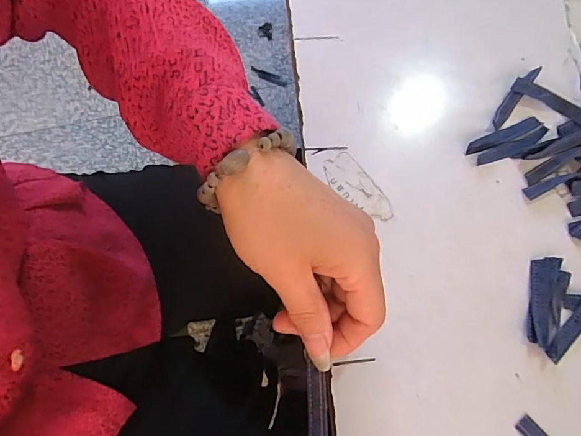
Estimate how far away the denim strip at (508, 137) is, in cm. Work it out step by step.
Opposite edges: (465, 154), (541, 122)
True size ≈ 5.9 cm
Apparent size = sqrt((541 - 465)^2 + (154 - 122)^2) = 82 px
Focal length ≈ 430 px
Distance = focal length * true size / apparent size = 430 * 5.9 / 82 = 30.9 cm
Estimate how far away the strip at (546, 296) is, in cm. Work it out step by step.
Opposite edges: (546, 257), (541, 347)
True size ≈ 5.9 cm
Apparent size = sqrt((546 - 541)^2 + (347 - 257)^2) = 90 px
Distance = focal length * true size / apparent size = 430 * 5.9 / 90 = 28.2 cm
